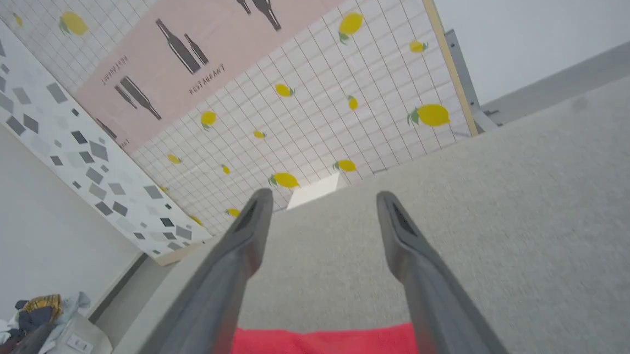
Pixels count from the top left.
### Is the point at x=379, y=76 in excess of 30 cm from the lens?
yes

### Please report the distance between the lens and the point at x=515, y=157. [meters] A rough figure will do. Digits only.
0.30

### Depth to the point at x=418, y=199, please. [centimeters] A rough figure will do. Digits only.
34

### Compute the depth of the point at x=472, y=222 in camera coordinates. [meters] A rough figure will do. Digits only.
0.26

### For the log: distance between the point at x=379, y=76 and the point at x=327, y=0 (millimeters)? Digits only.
259

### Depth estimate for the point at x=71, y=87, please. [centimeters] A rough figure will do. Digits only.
105

